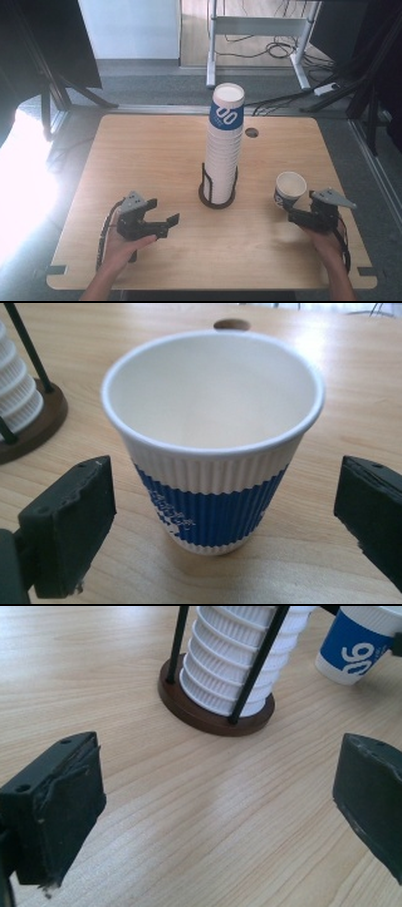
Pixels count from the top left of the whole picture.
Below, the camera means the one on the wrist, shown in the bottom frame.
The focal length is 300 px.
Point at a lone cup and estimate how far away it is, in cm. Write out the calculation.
Pixel: (355, 635)
Edges: (338, 612), (382, 653)
Span in the image = sqrt((382 - 338)^2 + (653 - 612)^2) = 60 px
Real span: about 6.6 cm
Depth = focal length * real span / span in the image = 300 * 6.6 / 60 = 33.0 cm
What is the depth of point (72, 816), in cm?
8.3
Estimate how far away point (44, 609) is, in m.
0.298
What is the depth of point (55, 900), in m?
0.136
